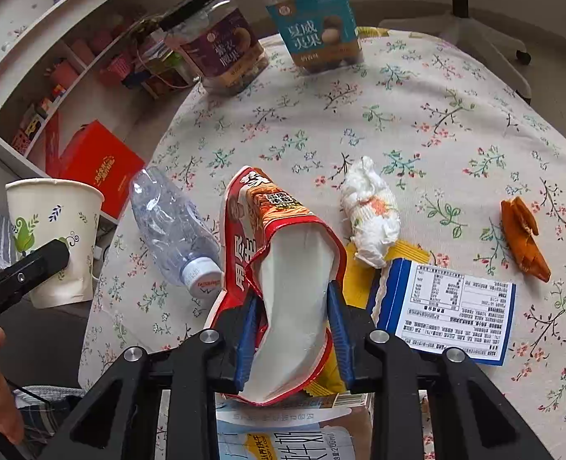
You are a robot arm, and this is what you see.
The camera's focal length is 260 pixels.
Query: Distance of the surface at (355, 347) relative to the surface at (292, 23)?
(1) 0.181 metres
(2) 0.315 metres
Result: (2) 0.315 metres
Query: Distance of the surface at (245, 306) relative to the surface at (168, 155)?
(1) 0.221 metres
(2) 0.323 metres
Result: (2) 0.323 metres
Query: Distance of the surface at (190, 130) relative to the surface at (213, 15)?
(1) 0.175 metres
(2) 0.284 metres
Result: (1) 0.175 metres
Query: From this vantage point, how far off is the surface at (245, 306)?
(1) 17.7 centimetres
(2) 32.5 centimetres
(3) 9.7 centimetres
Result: (3) 9.7 centimetres
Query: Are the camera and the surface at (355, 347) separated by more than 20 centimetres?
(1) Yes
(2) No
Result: (2) No
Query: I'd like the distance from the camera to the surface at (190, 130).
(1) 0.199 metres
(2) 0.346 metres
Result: (2) 0.346 metres
